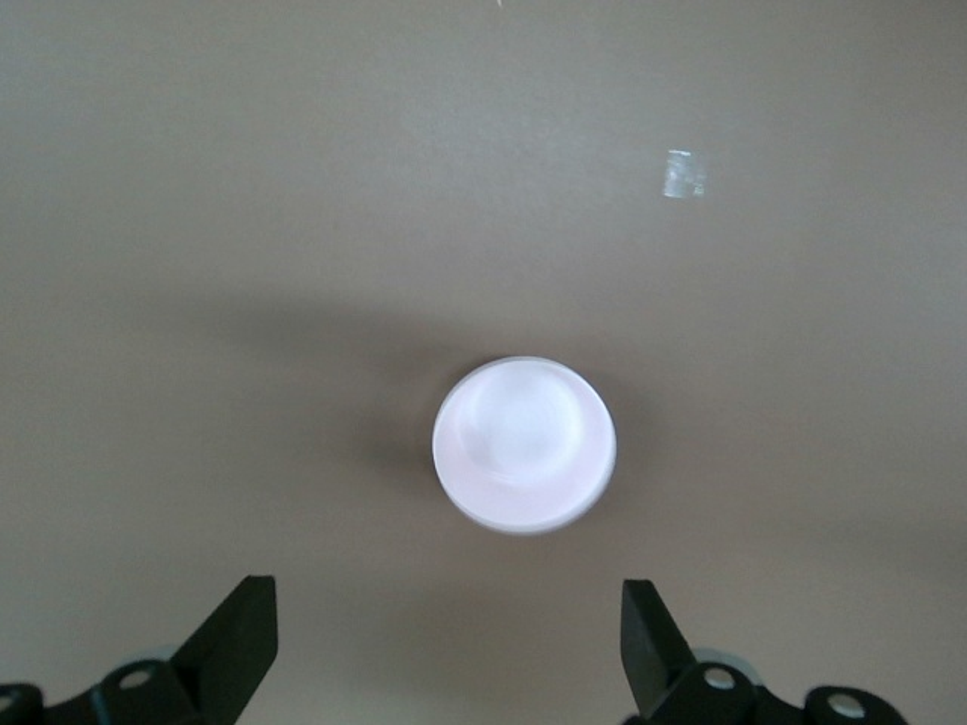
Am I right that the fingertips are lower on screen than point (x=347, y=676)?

no

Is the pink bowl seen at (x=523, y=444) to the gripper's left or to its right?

right

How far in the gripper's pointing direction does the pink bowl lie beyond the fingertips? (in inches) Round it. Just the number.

10

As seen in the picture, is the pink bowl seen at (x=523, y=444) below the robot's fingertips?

no

